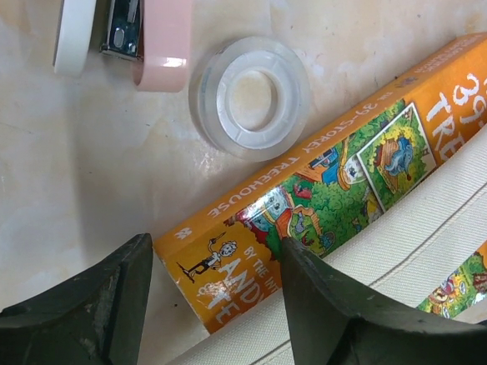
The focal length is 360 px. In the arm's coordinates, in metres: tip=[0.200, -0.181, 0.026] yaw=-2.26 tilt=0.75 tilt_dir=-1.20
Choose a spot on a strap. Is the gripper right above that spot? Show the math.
Strap: at (438, 217)
Going straight down, the gripper lands at: (214, 246)
Error right in the image ≈ 0.097 m
Error up in the image ≈ 0.009 m
Image right, in the arm's axes = (cos(yaw), sin(yaw)) = (cos(-2.26), sin(-2.26)) = (-0.636, -0.772)
Image up, in the arm's axes = (-sin(yaw), cos(yaw)) = (0.772, -0.636)
Move = error right × image right + error up × image up = 0.097 × (-0.636, -0.772) + 0.009 × (0.772, -0.636) = (-0.055, -0.081) m
Goal = tip + move = (0.200, -0.181) + (-0.055, -0.081) = (0.145, -0.262) m
Length of the move = √((-0.055)² + (-0.081)²) = 0.098 m
Lined up (within 0.02 m)? 0.098 ≥ 0.02, so no
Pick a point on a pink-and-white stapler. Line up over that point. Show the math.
Pink-and-white stapler: at (143, 37)
Going straight down, the gripper lands at: (214, 246)
Error right in the image ≈ -0.029 m
Error up in the image ≈ 0.076 m
Image right, in the arm's axes = (cos(yaw), sin(yaw)) = (cos(-2.26), sin(-2.26)) = (-0.636, -0.772)
Image up, in the arm's axes = (-sin(yaw), cos(yaw)) = (0.772, -0.636)
Move = error right × image right + error up × image up = -0.029 × (-0.636, -0.772) + 0.076 × (0.772, -0.636) = (0.077, -0.026) m
Goal = tip + move = (0.200, -0.181) + (0.077, -0.026) = (0.277, -0.207) m
Length of the move = √(0.077² + (-0.026)²) = 0.081 m
Lined up to begin with (within 0.02 m)? 0.081 ≥ 0.02, so no
